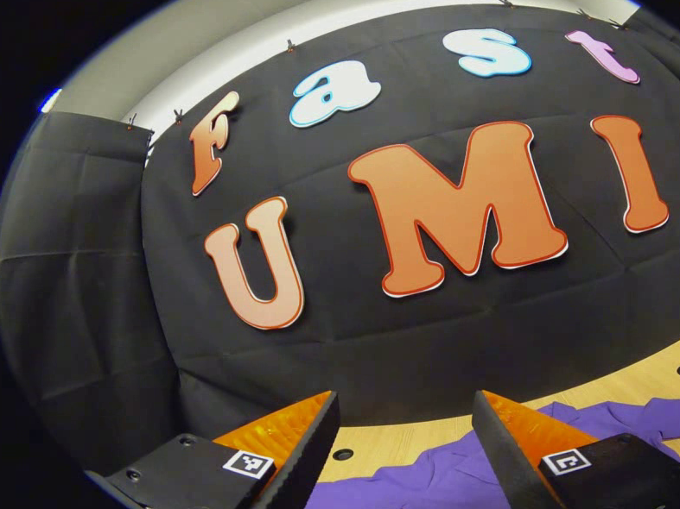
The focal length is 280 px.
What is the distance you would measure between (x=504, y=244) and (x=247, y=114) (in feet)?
2.591

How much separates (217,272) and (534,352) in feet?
2.733

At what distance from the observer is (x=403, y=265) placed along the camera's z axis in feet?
1.737

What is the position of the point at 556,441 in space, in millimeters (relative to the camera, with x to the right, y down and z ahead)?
(78, 82, 57)

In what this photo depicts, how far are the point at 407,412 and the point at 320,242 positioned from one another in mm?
534

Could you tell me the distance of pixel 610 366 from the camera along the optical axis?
37.0cm

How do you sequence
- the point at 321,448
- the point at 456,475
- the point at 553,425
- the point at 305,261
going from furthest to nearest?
the point at 305,261
the point at 456,475
the point at 321,448
the point at 553,425

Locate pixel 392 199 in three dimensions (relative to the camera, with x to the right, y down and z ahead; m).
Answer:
(0.100, -0.123, 0.526)

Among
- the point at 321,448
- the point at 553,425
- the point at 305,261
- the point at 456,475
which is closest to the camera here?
the point at 553,425

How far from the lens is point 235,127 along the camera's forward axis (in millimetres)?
715

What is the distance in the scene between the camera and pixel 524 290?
43.3 cm

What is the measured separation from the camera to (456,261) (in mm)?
485

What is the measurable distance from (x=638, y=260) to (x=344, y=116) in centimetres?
75.4

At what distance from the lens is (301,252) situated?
62.3 centimetres

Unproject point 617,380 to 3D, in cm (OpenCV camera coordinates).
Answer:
(66.2, 34.5, 34.4)

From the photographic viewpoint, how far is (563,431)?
6.1 cm

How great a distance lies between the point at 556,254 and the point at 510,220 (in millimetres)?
117

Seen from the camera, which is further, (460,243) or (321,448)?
(460,243)

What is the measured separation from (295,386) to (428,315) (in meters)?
0.443

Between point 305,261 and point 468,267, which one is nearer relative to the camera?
point 468,267

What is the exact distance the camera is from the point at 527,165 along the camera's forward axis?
15.94 inches

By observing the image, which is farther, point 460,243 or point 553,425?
point 460,243

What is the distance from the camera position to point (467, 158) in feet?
1.492
